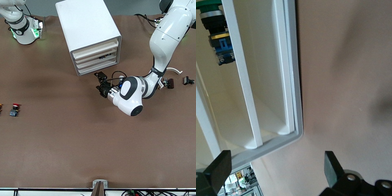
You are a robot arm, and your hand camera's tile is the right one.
What is the depth gap between the gripper fingertips and the green button near (216, 35), along the approach direction only? Measure in millimeters.
roughly 44 mm
What side-to-side motion aligns the claw with the green button near (216, 35)? Measure in millimeters.
78 mm left
